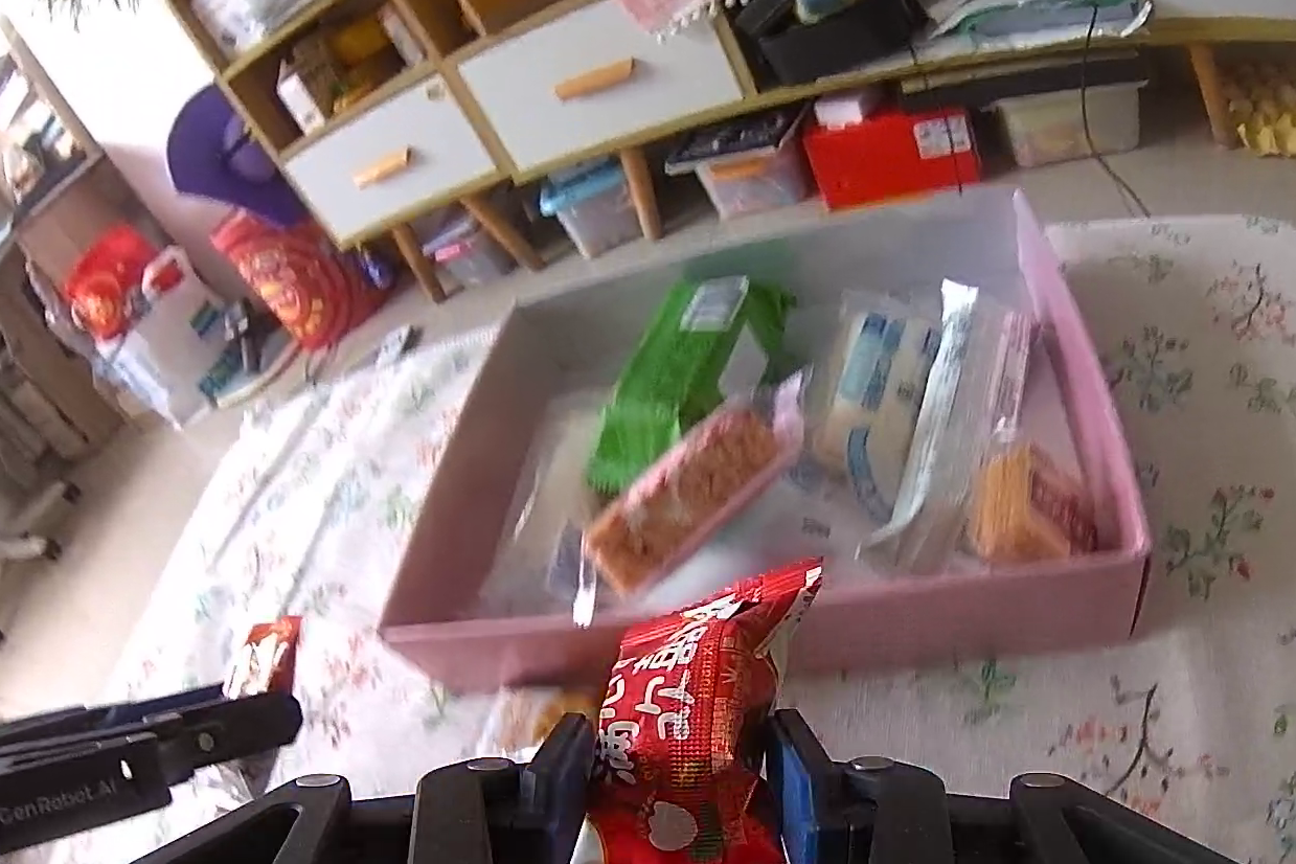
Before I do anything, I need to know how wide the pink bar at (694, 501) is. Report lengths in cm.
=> 3 cm.
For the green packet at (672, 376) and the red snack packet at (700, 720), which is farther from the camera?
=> The green packet.
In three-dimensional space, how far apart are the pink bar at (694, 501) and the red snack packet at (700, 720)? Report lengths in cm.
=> 13 cm.
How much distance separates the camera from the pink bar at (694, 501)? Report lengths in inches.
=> 10 in.
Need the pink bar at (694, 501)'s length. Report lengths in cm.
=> 7 cm.
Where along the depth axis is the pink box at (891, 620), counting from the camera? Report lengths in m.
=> 0.21 m.
